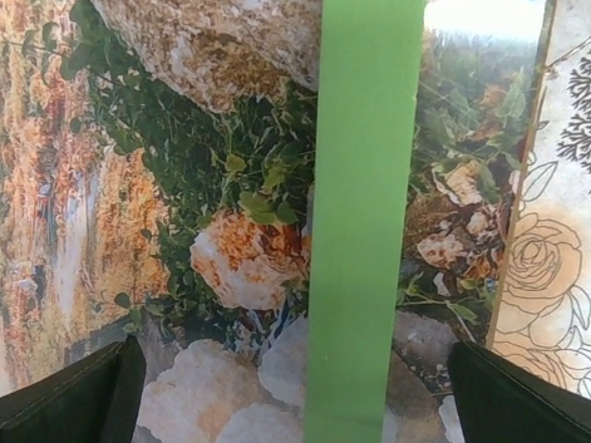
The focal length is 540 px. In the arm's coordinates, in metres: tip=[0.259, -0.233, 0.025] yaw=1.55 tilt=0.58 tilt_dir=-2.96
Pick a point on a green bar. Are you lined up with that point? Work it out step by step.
Green bar: at (360, 200)
Where the gripper would land: (303, 328)
Gap right in the image ≈ 0.017 m
Gap up in the image ≈ 0.042 m
Image right, in the arm's axes = (cos(yaw), sin(yaw)) = (cos(1.55), sin(1.55)) = (0.021, 1.000)
Image up, in the arm's axes = (-sin(yaw), cos(yaw)) = (-1.000, 0.021)
Move = gap right × image right + gap up × image up = 0.017 × (0.021, 1.000) + 0.042 × (-1.000, 0.021) = (-0.042, 0.018) m
Goal = tip + move = (0.259, -0.233) + (-0.042, 0.018) = (0.217, -0.215) m
Distance to move = √((-0.042)² + 0.018²) = 0.046 m
Lined up (within 0.02 m)? 0.046 ≥ 0.02, so no
